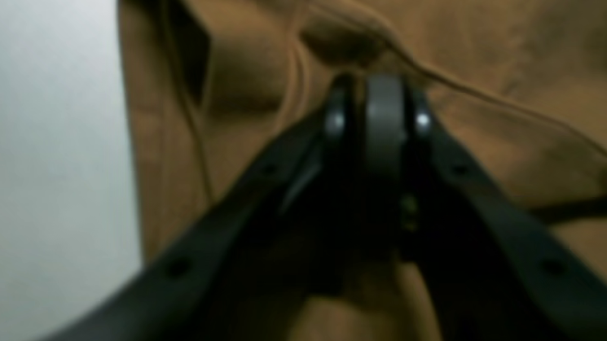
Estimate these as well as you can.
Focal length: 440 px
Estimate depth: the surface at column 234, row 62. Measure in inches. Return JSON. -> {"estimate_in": 5.0}
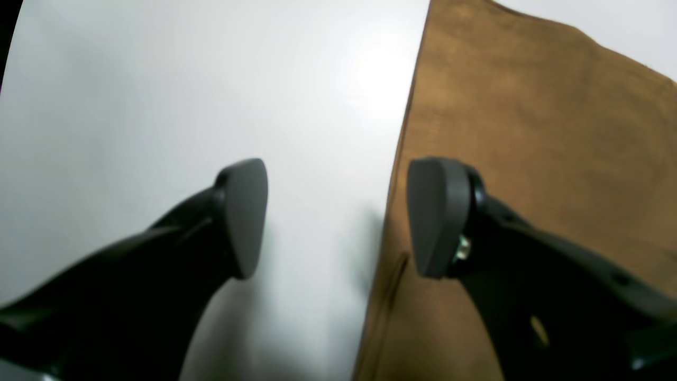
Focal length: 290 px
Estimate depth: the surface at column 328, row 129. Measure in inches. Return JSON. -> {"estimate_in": 6.8}
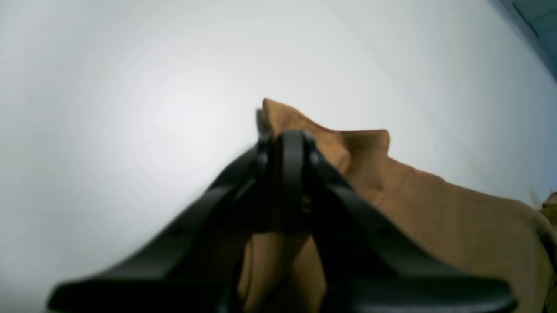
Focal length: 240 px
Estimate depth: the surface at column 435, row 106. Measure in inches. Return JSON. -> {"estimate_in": 8.0}
